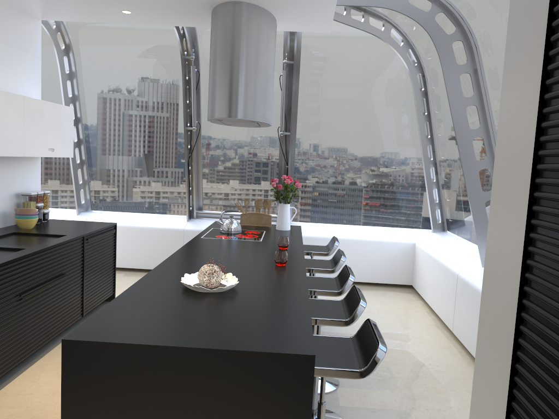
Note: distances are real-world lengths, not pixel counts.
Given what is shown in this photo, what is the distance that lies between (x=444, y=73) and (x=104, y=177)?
4.67m

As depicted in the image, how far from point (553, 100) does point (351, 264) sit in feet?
17.9

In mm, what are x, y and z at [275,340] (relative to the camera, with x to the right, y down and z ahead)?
(-17, 548, 2029)

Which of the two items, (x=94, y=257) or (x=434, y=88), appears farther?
(x=434, y=88)

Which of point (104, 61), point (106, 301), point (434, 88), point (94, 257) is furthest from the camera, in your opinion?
point (104, 61)

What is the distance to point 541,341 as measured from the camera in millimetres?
1016

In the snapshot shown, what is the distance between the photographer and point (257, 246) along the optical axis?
4.16 m

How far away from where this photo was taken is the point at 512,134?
1238 millimetres

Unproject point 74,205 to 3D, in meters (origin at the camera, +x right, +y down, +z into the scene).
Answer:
(-2.95, -0.05, 6.97)

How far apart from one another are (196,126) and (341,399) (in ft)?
13.8

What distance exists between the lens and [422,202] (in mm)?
6706

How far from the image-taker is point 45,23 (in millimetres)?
5538

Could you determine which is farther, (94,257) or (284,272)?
(94,257)

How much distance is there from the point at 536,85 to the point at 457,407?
2.79m

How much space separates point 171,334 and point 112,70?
5076 mm

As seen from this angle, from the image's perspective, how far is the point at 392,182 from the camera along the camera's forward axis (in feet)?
21.7

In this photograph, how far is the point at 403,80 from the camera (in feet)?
20.0

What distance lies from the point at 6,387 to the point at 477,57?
4535mm

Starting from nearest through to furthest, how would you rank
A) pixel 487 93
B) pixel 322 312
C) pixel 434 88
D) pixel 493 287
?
pixel 493 287 → pixel 322 312 → pixel 487 93 → pixel 434 88

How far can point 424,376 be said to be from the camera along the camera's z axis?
3756 millimetres

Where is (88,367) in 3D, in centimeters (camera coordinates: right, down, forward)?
(-76, 63, 193)

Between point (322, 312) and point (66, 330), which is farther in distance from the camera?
point (66, 330)

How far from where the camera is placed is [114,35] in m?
5.94
